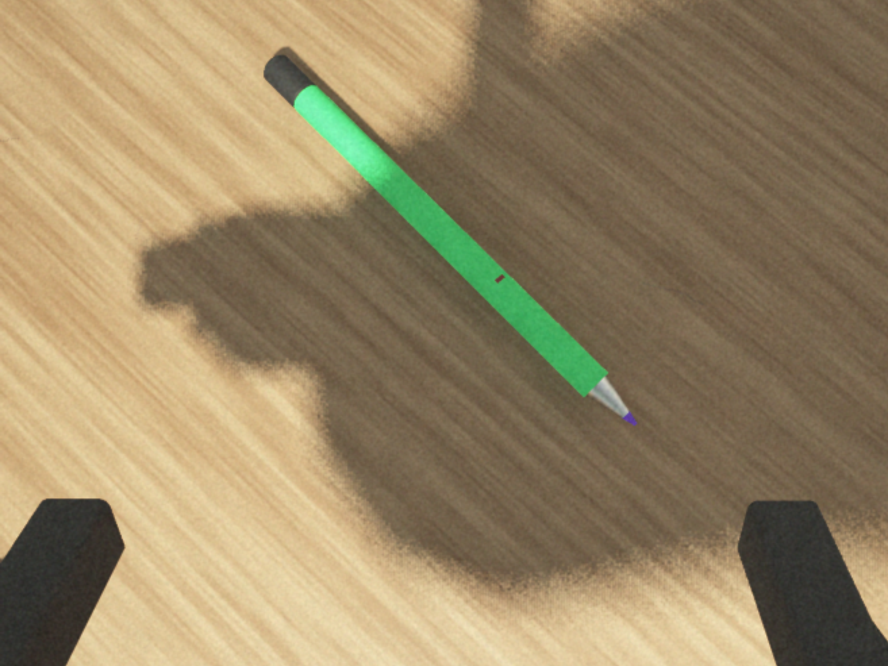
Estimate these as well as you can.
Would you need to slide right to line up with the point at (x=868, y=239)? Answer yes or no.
Yes.
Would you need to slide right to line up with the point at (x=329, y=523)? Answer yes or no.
No.
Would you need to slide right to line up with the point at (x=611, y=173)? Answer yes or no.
Yes.
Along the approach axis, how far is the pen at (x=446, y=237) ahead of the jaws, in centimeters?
Approximately 9.7 cm.
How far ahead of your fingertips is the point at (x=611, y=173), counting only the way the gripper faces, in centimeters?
Approximately 11.7 cm.
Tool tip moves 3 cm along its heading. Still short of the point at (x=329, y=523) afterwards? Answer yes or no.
Yes.
